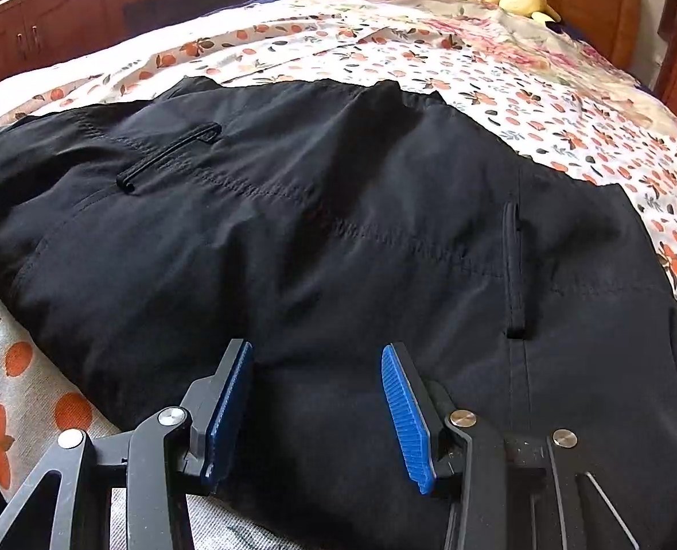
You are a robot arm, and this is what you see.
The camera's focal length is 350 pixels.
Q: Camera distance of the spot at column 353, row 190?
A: Around 0.182 m.
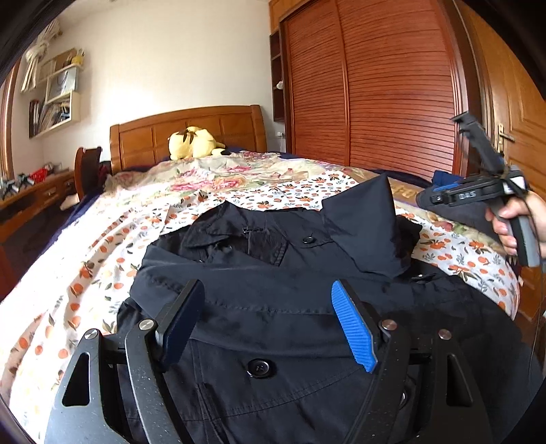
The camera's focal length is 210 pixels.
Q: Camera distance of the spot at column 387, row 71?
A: Around 0.681 m.
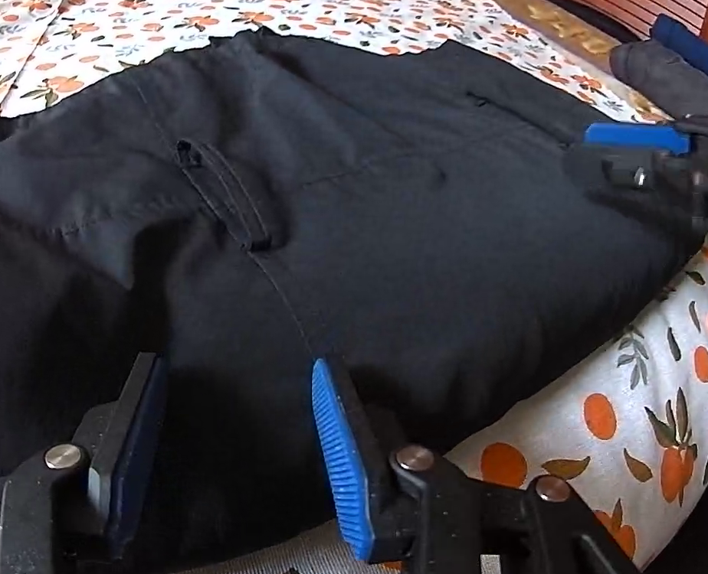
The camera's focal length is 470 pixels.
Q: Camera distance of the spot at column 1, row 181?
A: Around 0.167 m.
